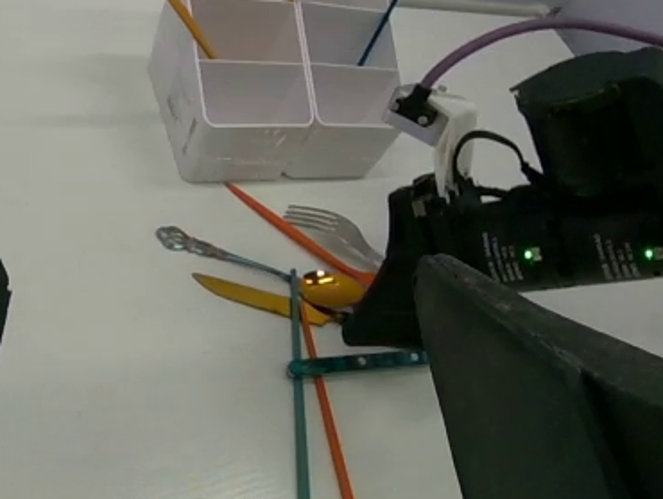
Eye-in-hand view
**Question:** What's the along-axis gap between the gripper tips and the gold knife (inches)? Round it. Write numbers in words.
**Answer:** Seven inches

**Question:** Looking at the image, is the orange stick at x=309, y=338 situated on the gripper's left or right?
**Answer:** Right

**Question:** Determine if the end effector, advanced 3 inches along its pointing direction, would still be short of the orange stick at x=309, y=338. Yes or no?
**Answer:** Yes

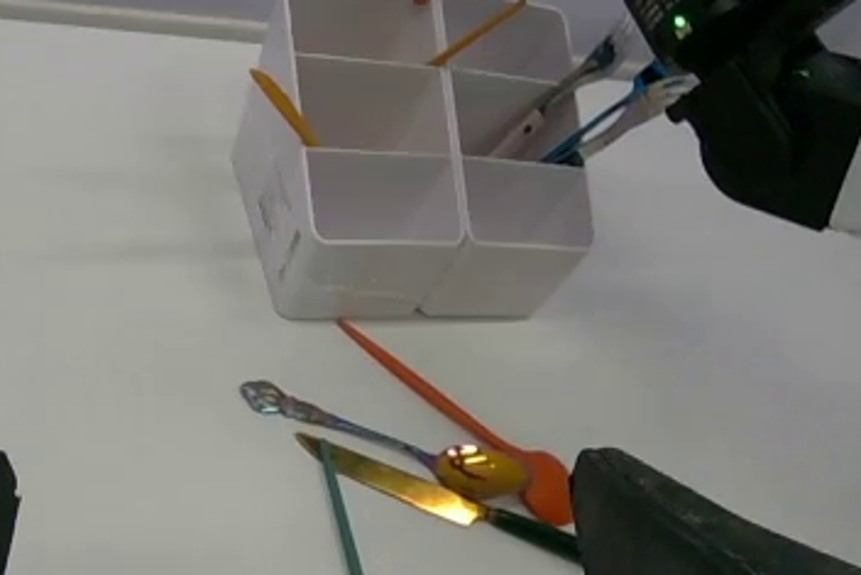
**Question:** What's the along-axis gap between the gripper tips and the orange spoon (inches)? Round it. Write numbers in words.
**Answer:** Eight inches

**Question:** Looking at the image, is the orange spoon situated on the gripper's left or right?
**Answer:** Right

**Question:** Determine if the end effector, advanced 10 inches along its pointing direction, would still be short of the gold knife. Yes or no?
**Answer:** No

